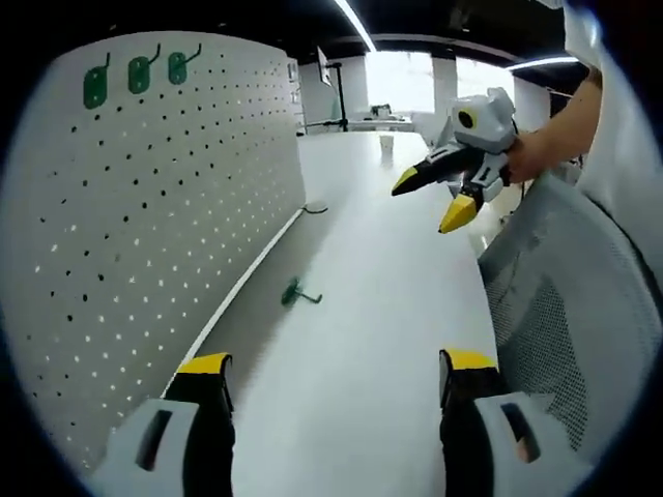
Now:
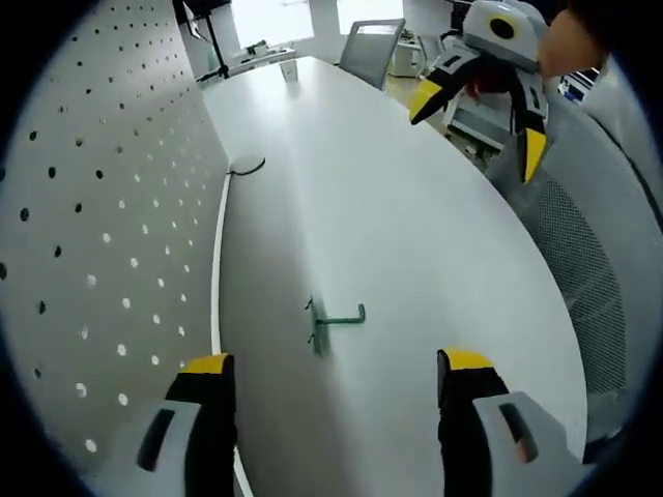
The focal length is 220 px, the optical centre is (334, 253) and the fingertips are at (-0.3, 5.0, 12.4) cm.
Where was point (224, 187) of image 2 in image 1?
[292, 216]
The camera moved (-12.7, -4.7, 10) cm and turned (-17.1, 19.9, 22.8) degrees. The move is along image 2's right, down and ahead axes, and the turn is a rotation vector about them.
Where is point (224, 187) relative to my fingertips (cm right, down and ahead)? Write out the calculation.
Same point in image 1: (292, 216)
Lens distortion: too large to triangulate
Estimated depth ≈ 26.4 cm
Right of the camera ≈ -15.0 cm
Down from the camera ≈ -8.9 cm
From the fingertips = (right, down, depth) - fingertips = (-15.0, -8.9, 26.4) - (-0.3, 5.0, 12.4) = (-14.7, -13.9, 14.0) cm
Between the fingers? no
